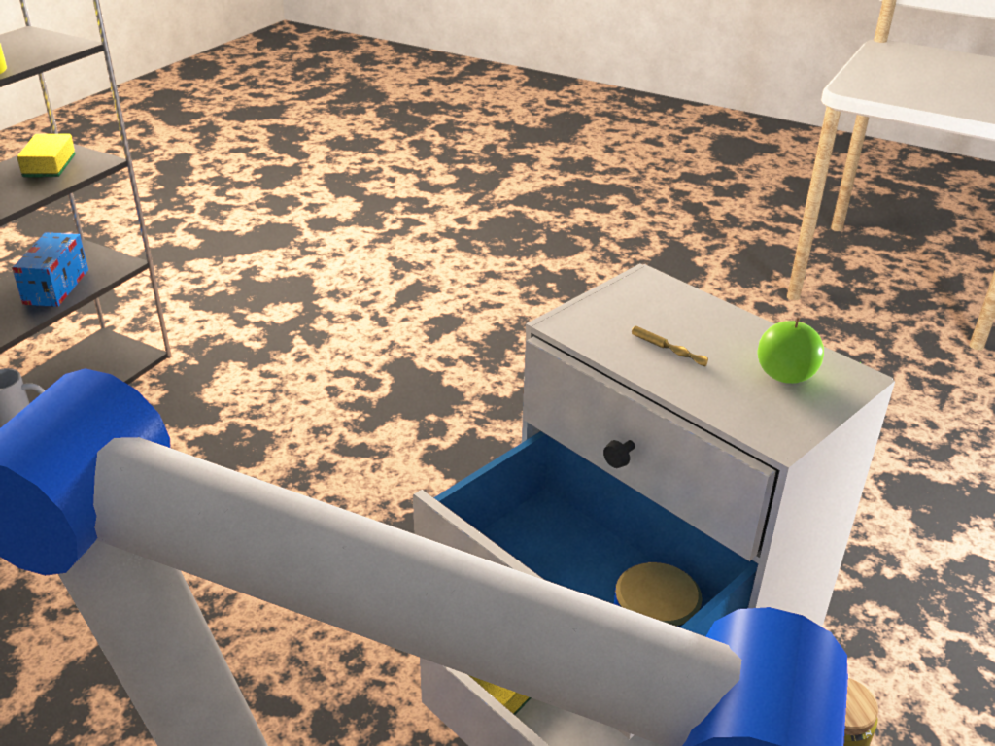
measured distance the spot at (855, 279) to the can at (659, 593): 1.51 m.
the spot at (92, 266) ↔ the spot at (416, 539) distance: 1.37 m.
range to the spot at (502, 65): 3.46 m.
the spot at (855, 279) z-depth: 2.30 m.
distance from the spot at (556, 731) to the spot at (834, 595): 0.56 m.
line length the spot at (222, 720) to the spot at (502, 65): 2.94 m.
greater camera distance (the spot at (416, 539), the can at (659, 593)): The can at (659, 593).
